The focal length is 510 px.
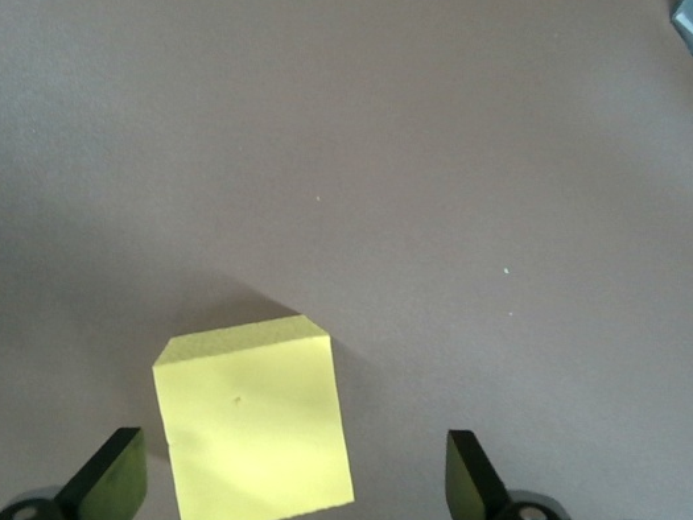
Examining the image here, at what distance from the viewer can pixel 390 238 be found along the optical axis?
0.804 feet

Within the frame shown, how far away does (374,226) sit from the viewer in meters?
0.243

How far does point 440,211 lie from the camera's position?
0.251m

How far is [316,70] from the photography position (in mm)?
236

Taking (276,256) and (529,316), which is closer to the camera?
(276,256)

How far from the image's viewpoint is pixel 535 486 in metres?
0.264

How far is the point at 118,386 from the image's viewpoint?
0.716 feet

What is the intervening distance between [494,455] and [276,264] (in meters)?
0.146

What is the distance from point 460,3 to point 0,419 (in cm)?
28.2

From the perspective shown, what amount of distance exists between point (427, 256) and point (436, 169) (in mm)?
42

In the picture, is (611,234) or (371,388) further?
(611,234)

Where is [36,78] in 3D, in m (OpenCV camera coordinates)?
(-0.131, -0.077, 0.210)

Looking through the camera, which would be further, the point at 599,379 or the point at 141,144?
the point at 599,379

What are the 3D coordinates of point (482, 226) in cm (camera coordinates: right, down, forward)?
(6.7, -1.7, 25.5)

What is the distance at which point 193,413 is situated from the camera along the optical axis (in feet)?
0.546

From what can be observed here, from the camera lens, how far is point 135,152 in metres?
0.219

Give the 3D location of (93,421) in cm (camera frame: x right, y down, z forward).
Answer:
(-11.0, 7.0, 21.6)

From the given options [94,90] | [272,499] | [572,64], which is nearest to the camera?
[272,499]

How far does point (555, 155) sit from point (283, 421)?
191mm

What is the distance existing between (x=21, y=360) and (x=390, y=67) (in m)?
0.210

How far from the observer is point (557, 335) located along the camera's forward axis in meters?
0.266

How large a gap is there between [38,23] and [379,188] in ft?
0.534

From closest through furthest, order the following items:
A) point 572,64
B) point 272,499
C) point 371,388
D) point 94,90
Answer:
point 272,499
point 94,90
point 371,388
point 572,64
